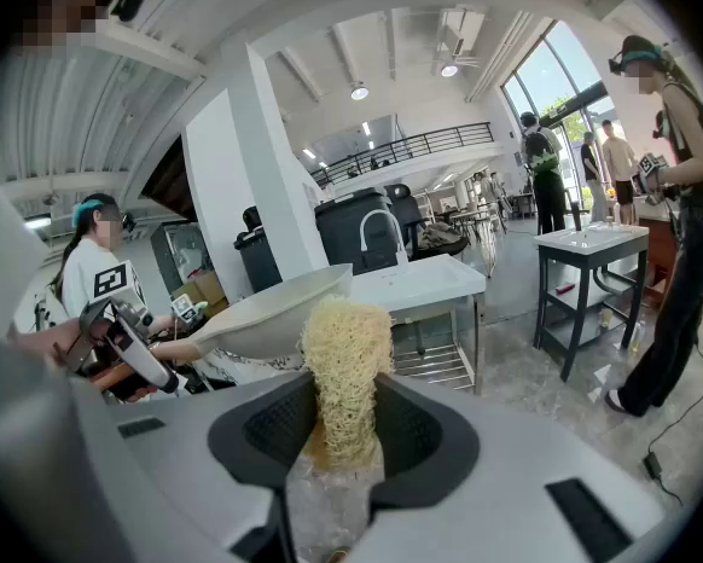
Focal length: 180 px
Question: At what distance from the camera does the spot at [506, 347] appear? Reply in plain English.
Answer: Close to 0.90 m.

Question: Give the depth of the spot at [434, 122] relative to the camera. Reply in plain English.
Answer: It's about 4.78 m away.

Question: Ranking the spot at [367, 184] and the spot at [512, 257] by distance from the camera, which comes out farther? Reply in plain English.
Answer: The spot at [367, 184], by depth.

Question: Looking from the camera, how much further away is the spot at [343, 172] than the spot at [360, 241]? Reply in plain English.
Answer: The spot at [343, 172] is 4.85 m farther back.

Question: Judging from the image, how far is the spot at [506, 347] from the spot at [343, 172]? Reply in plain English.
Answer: 6.97 m

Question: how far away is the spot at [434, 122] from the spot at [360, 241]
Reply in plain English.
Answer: Best guess: 6.77 m.

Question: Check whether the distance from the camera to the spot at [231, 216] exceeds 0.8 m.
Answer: Yep

